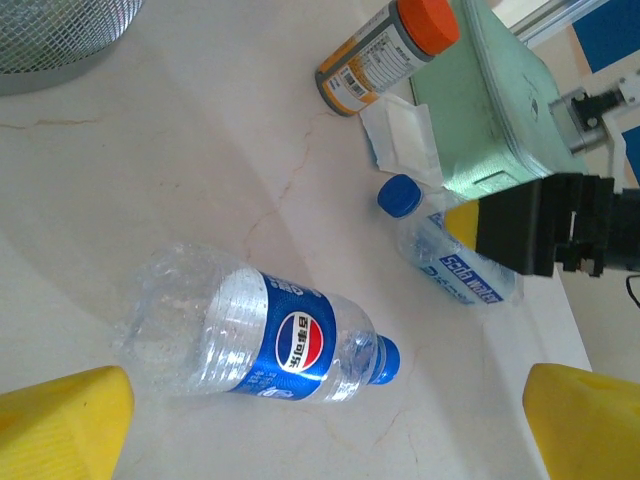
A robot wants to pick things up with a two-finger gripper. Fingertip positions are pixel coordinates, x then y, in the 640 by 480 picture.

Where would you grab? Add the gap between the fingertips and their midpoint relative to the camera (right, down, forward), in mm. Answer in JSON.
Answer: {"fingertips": [[253, 421], [267, 270]], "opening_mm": 73, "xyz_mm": [-29, 49, 193]}

